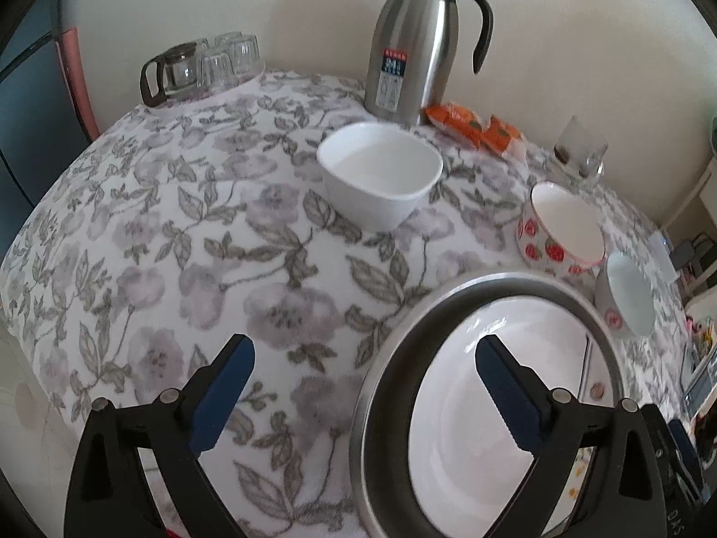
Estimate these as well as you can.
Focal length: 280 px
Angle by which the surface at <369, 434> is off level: 2°
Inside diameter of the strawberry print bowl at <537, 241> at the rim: 0.106 m
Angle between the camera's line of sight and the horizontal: 59°
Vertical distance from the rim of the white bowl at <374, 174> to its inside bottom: 0.057 m
